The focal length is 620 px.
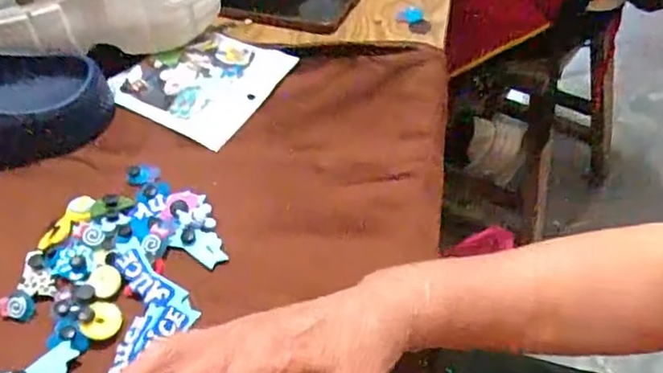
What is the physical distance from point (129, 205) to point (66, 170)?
0.308 ft

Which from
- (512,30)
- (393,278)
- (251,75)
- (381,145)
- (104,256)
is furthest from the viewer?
(512,30)

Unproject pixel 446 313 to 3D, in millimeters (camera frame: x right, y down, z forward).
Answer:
(59, 64, 316)

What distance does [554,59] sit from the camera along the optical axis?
0.874 meters

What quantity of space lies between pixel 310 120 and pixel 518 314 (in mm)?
245

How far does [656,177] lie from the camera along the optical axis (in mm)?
1243

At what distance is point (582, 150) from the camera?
1238mm

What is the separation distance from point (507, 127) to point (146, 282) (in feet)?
2.607

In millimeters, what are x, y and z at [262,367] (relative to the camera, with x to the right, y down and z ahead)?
(-30, 79, 272)

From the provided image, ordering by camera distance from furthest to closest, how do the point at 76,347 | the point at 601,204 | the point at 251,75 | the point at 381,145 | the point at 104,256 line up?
the point at 601,204 → the point at 251,75 → the point at 381,145 → the point at 104,256 → the point at 76,347

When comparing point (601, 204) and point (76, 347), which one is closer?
point (76, 347)

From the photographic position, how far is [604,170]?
124.0cm

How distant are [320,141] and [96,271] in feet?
0.627

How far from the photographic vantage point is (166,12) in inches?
20.72

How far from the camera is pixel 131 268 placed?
1.338ft

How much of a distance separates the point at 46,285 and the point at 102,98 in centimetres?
18.2

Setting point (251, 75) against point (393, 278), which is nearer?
point (393, 278)

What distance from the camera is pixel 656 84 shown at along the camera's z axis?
149.3cm

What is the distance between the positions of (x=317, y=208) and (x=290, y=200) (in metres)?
0.022

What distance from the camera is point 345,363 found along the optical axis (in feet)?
0.929

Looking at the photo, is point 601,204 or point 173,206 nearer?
point 173,206

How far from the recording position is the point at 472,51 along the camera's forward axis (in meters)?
0.800

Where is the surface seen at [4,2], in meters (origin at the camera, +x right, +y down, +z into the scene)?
(-0.284, -0.160, 0.541)
